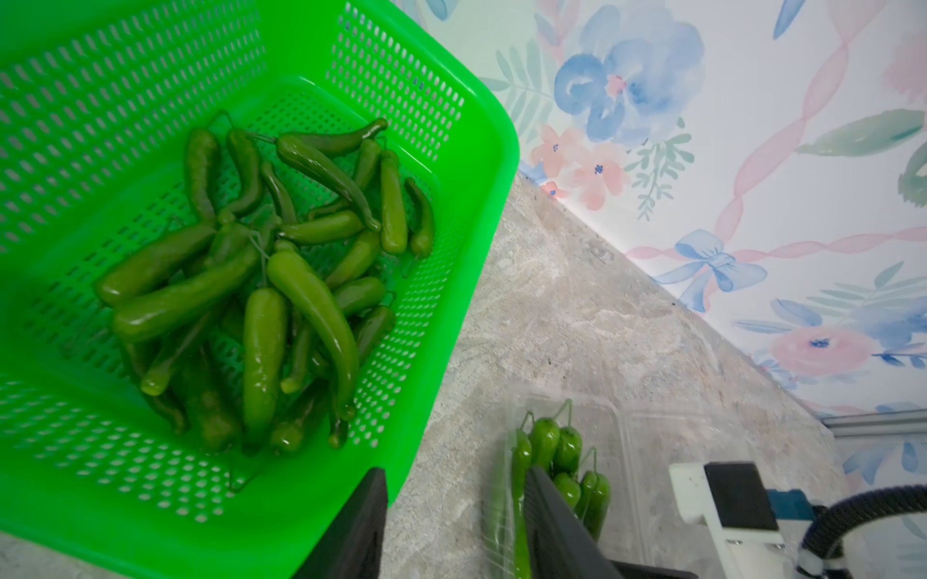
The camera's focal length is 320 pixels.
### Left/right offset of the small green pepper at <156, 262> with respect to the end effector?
Left: 16.9 centimetres

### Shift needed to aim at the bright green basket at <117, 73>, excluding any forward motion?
Left: 20.3 centimetres, up: 11.2 centimetres

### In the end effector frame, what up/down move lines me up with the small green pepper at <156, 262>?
Up: 2.1 centimetres

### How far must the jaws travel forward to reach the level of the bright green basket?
16.8 centimetres

